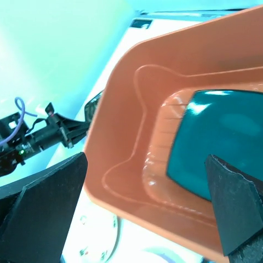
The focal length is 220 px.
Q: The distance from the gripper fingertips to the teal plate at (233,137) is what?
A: Estimated at 22.0 centimeters.
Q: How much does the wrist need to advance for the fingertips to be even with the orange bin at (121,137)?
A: About 17.1 centimeters.
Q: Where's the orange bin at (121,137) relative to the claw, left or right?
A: Left, that's it.
